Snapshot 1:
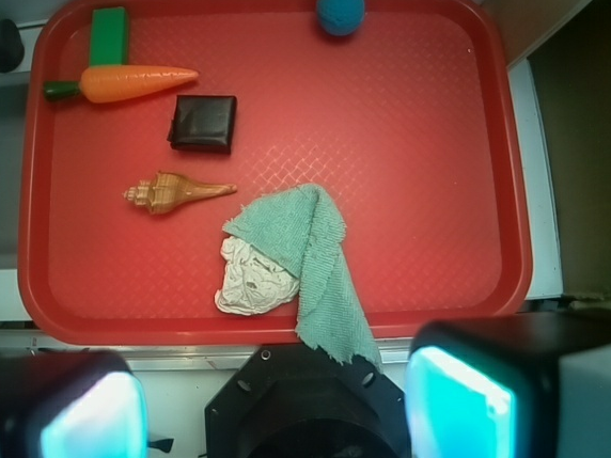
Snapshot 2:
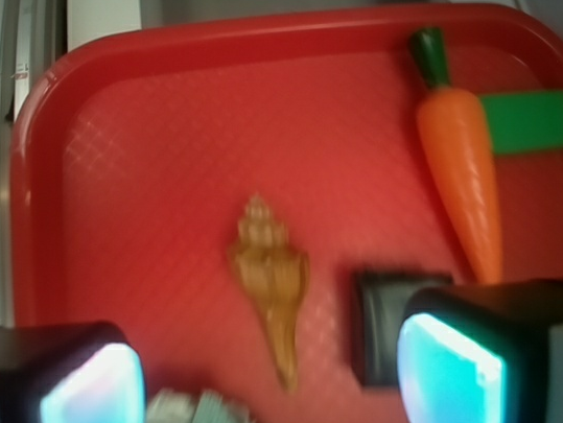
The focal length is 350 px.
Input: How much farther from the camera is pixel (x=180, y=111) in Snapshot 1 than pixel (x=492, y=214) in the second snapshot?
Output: 116 mm
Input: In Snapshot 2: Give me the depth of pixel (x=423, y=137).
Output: ~156 mm
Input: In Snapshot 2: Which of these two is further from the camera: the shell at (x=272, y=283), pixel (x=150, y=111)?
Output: pixel (x=150, y=111)
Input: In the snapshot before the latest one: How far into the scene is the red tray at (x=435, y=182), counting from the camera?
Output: ~292 mm
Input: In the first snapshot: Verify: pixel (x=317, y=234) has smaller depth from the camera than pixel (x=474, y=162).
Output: yes
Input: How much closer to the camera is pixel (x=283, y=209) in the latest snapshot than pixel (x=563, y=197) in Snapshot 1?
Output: 133 mm
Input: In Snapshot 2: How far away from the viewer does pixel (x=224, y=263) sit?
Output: ~158 mm
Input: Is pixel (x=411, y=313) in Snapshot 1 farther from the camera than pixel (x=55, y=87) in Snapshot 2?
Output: yes
